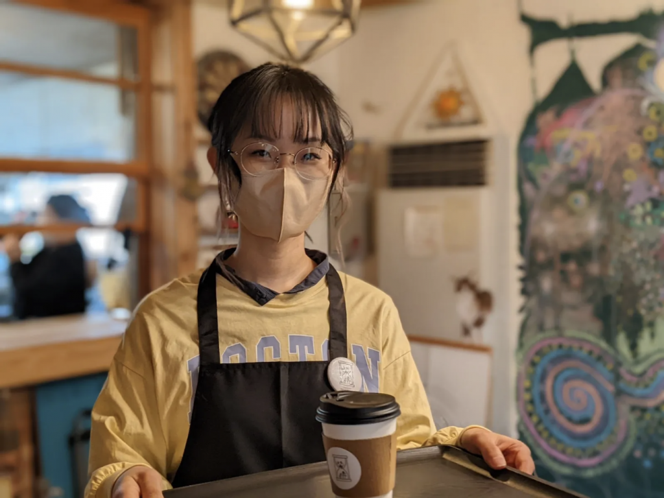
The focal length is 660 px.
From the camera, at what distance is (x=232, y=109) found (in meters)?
1.11

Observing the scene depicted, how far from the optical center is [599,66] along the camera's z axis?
2.77 meters

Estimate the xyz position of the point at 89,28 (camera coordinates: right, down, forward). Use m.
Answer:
(-1.13, -1.03, 3.11)

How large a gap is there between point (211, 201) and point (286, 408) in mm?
2340

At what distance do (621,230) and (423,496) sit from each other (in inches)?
84.4

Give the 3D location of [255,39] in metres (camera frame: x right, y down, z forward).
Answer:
(-0.25, -0.68, 2.14)

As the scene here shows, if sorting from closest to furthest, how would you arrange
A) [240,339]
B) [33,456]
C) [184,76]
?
[240,339], [33,456], [184,76]

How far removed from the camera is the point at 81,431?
2.61 metres

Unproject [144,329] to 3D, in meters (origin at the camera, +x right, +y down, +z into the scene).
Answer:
(-0.30, 0.13, 1.05)

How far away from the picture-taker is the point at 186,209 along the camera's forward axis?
10.5ft

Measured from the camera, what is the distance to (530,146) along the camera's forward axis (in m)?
2.96

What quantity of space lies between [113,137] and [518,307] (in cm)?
207

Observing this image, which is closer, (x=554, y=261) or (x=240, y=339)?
(x=240, y=339)

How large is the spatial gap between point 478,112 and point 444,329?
1.03 metres

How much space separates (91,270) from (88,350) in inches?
28.2

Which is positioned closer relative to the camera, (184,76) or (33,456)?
(33,456)

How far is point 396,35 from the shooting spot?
3443 millimetres

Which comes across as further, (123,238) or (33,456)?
(123,238)

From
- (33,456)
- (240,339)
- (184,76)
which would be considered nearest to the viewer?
(240,339)

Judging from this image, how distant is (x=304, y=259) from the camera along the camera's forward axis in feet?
3.91

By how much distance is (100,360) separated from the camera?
2654 millimetres

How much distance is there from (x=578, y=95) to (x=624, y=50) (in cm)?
25

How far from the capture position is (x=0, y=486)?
8.17ft
